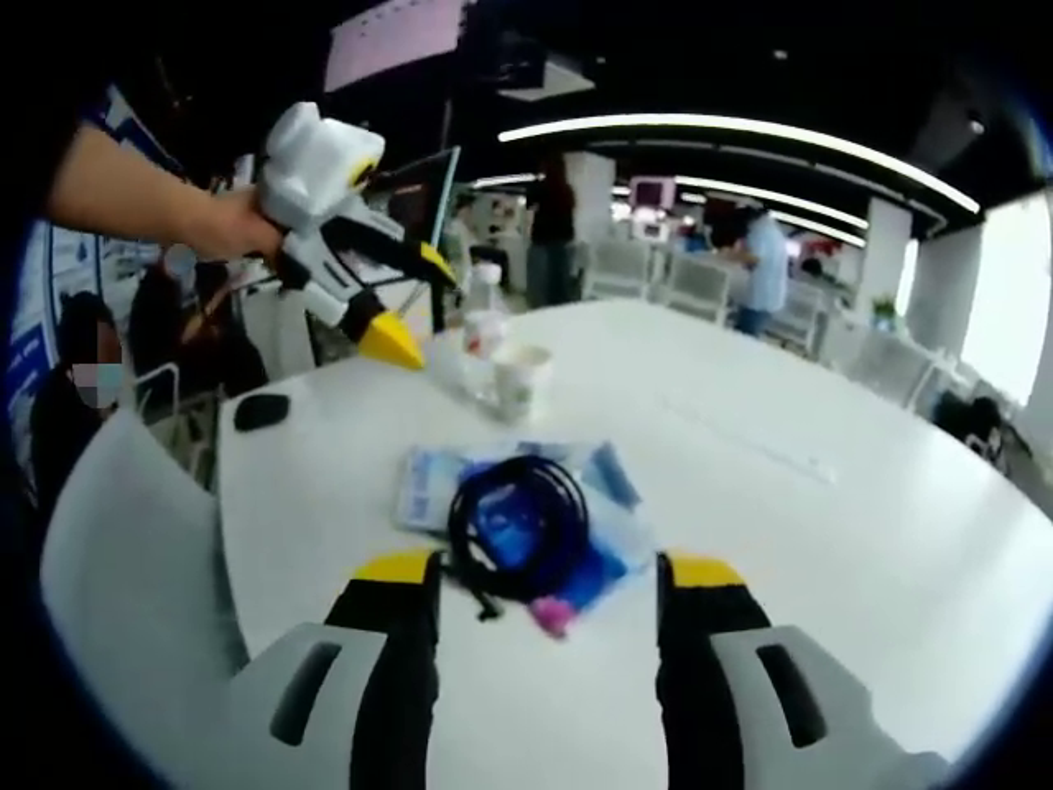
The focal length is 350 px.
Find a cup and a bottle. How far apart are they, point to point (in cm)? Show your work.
Cup: pixel (524, 379), depth ≈ 39.3 cm
Bottle: pixel (484, 305), depth ≈ 42.7 cm
Gap across the image ≈ 11.0 cm
Depth gap = 42.7 − 39.3 = 3.4 cm
Total distance = √(gap across the image² + depth gap²) = √(11.0² + 3.4²) = 11.5 cm
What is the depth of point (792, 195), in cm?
355.2
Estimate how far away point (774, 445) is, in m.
0.410
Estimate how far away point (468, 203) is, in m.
4.726
